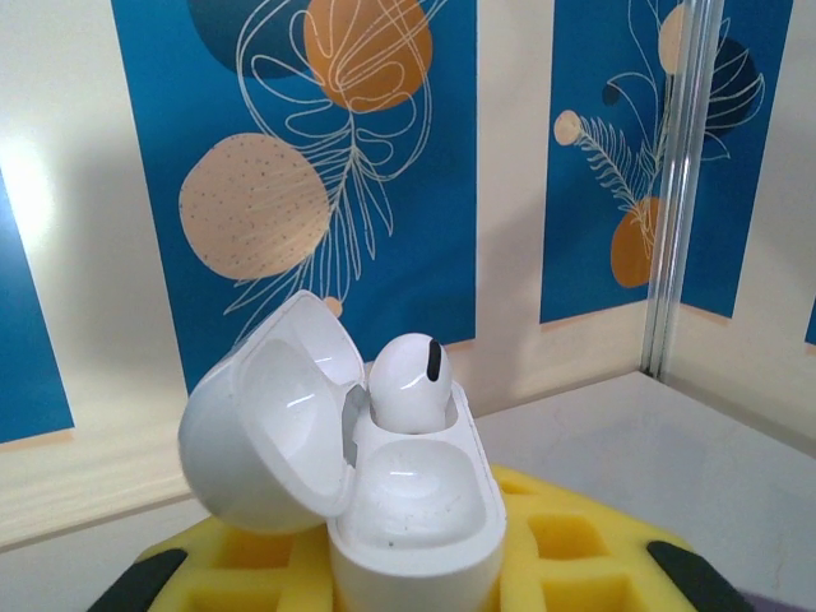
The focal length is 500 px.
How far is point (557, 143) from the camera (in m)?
0.750
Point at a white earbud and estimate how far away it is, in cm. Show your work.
Location: (409, 381)
Edges: (369, 383), (450, 383)
Size in the image = 450 - 369 = 81 px
Real size: about 1.4 cm
Depth = focal length * real size / size in the image = 500 * 1.4 / 81 = 8.6 cm
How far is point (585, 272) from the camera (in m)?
0.847
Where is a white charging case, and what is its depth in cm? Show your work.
Location: (284, 451)
Edges: (217, 365), (499, 565)
Size in the image = sqrt((499 - 217)^2 + (565 - 365)^2) = 346 px
Real size: about 3.8 cm
Depth = focal length * real size / size in the image = 500 * 3.8 / 346 = 5.5 cm
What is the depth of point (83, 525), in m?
0.602
